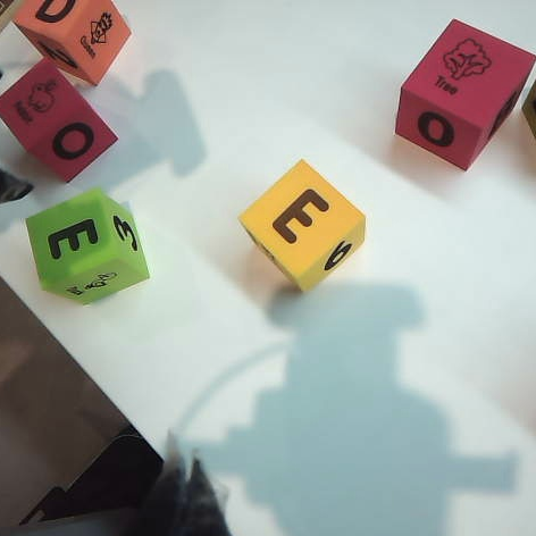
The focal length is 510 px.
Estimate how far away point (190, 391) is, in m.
0.32
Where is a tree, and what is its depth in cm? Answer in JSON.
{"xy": [463, 92], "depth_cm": 27.7}
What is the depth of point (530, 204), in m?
0.30
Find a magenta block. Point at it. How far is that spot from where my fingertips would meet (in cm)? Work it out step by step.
Where the fingertips would meet: pixel (186, 471), depth ≈ 9.6 cm
Magenta block: pixel (55, 120), depth ≈ 33.8 cm
Forward = object depth − fingertip depth = 33.8 − 9.6 = 24.2 cm
Right of the fingertips ≈ -10.8 cm
Down from the fingertips ≈ -13.5 cm
Distance = √(forward² + right² + down²) = √(24.2² + (-10.8)² + (-13.5)²) = 29.7 cm
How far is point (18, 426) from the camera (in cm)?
118.0
